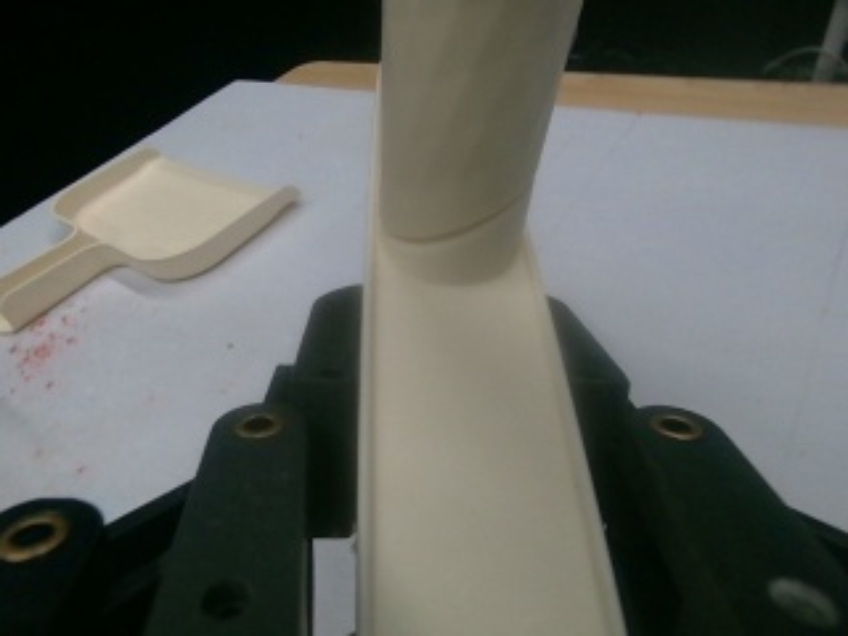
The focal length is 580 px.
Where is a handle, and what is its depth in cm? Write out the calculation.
Position in the image: (17, 298)
Opposite edges: (27, 263), (52, 304)
Apparent span = √((52 - 27)² + (304 - 263)²) = 48 px
Real span ≈ 2.9 cm
Depth = focal length × real span / apparent span = 580 × 2.9 / 48 = 35.0 cm
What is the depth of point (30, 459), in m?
0.26
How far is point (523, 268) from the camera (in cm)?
9.5
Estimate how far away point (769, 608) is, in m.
0.05
